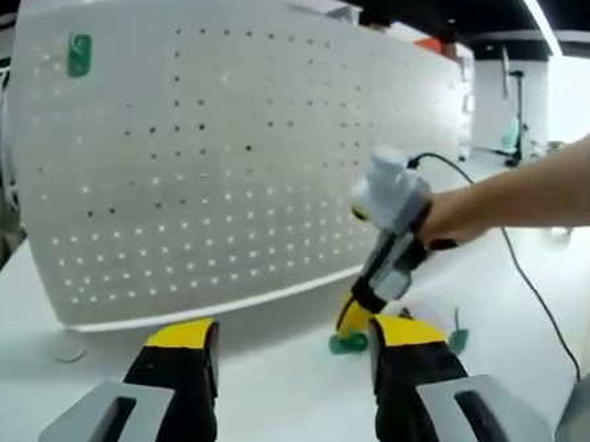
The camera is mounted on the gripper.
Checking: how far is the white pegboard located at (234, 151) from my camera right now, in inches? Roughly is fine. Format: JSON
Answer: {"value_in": 11}
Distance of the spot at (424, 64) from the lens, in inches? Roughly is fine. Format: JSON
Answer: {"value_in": 15}
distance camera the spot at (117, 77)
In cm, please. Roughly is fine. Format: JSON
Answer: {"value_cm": 21}
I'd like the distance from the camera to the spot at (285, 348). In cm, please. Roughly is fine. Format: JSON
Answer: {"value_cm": 29}
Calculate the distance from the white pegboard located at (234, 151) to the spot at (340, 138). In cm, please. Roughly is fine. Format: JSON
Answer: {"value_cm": 14}
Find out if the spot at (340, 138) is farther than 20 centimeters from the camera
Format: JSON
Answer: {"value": true}
